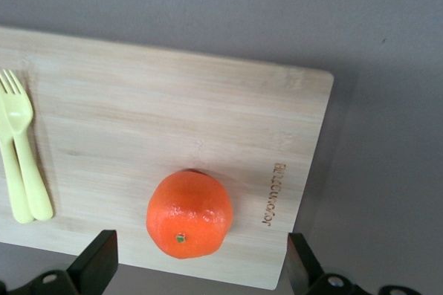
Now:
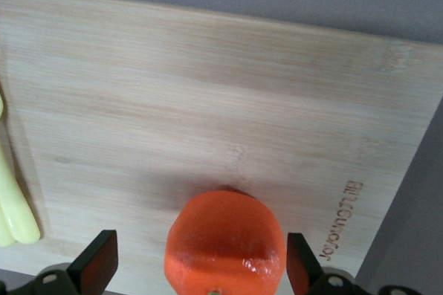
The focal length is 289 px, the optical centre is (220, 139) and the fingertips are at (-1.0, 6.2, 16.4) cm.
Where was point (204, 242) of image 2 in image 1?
[172, 202]
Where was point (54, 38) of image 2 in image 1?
[72, 67]
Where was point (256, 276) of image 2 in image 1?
[208, 224]
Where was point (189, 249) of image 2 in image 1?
[162, 207]
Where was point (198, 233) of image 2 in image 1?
[169, 197]
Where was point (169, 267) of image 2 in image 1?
[149, 221]
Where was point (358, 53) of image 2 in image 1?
[270, 76]
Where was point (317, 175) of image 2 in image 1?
[254, 160]
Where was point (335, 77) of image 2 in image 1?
[258, 92]
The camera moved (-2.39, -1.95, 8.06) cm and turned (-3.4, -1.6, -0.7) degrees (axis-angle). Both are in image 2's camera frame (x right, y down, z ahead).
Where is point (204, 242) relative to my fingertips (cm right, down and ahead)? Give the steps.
In image 1: (172, 202)
Lens distortion: small
Corrected for the turn = (172, 202) rotated by (3.4, 1.6, 0.7) degrees = (180, 183)
Shift in y = 183 - 242 = -59 px
Pixels from centre = 183 - 139 = 44 px
Depth = (focal length · move down - pixels from centre · move ahead) / shift = (289 · (-1.95) - 44 · 8.06) / (-59) = (-563.55 - 354.64) / (-59) = -918.19 / (-59) = 15.6 cm
Right of the camera = (x - centre x) · depth / focal length = (204 - 220) · 15.6 / 289 = -0.9 cm
Down from the camera = (y - centre y) · depth / focal length = (242 - 139) · 15.6 / 289 = 5.6 cm
Offset = (right, down, depth) - fingertips = (-0.9, 5.6, 15.6) - (-1.0, 6.2, 16.4) = (0.1, -0.6, -0.8) cm
Is that point where the fingertips would close? yes
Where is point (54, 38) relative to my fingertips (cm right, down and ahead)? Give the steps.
In image 1: (72, 67)
Lens distortion: small
Corrected for the turn = (72, 67) rotated by (3.4, 1.6, 0.7) degrees = (81, 48)
Shift in x = 81 - 54 = 27 px
Pixels from centre = 81 - 220 = -139 px
Depth = (focal length · move right - pixels from centre · move ahead) / shift = (289 · (-2.39) - (-139) · 8.06) / 27 = (-690.71 - (-1120.34)) / 27 = 429.63 / 27 = 15.9 cm
Right of the camera ≈ -9.3 cm
Down from the camera ≈ -5.6 cm
Offset = (right, down, depth) - fingertips = (-9.3, -5.6, 15.9) - (-1.0, 6.2, 16.4) = (-8.3, -11.8, -0.5) cm
Is that point where the fingertips would close? no
